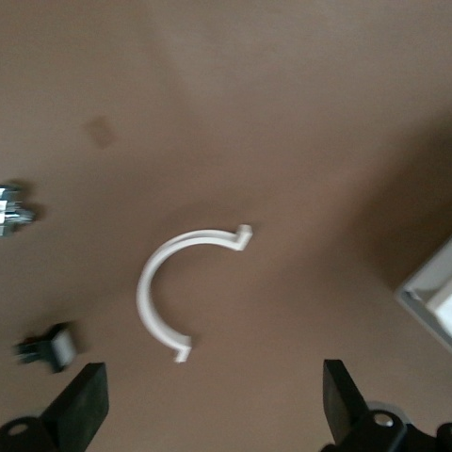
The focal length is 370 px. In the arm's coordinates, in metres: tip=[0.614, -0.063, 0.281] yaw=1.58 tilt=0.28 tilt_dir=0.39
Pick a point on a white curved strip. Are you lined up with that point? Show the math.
White curved strip: pixel (144, 293)
Going straight down, the gripper lands at: (204, 201)
Gap right in the picture ≈ -0.078 m
Gap up in the picture ≈ -0.105 m
Picture right, in the arm's axes = (cos(yaw), sin(yaw)) = (cos(1.58), sin(1.58)) = (-0.009, 1.000)
Picture up, in the arm's axes = (-sin(yaw), cos(yaw)) = (-1.000, -0.009)
Move = gap right × picture right + gap up × picture up = -0.078 × (-0.009, 1.000) + (-0.105) × (-1.000, -0.009) = (0.106, -0.077) m
New position = tip + move = (0.614, -0.063) + (0.106, -0.077) = (0.720, -0.140) m
Length of the move = √(0.106² + (-0.077)²) = 0.131 m
Lined up (within 0.02 m)? 0.131 ≥ 0.02, so no
